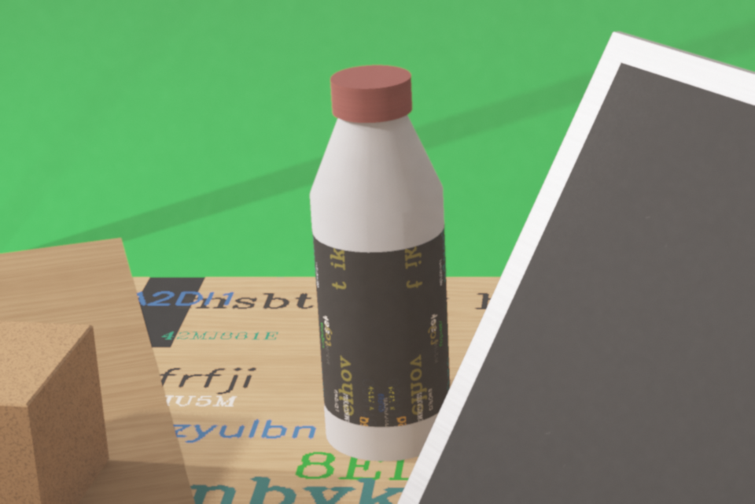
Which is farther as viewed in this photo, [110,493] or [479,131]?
[479,131]

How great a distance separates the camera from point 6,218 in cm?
265.6

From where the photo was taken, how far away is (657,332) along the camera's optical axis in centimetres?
48.7

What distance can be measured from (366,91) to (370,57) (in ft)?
9.07

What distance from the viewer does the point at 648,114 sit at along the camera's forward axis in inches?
20.27

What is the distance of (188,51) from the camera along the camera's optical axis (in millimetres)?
3473

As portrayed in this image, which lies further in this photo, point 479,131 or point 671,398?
point 479,131

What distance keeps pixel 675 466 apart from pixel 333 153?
223 millimetres

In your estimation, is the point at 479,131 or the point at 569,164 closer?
the point at 569,164

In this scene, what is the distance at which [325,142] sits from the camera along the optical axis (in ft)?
9.56

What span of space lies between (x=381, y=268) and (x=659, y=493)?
0.20m

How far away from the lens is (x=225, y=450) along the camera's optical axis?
0.69 metres

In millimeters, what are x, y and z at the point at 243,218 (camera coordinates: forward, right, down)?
(2608, -202, -50)

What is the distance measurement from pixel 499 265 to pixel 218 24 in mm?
1444

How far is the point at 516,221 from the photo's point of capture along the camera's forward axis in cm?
254.4

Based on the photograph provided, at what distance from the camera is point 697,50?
10.854 feet

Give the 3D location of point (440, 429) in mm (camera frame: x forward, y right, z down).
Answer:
(542, 20, 55)
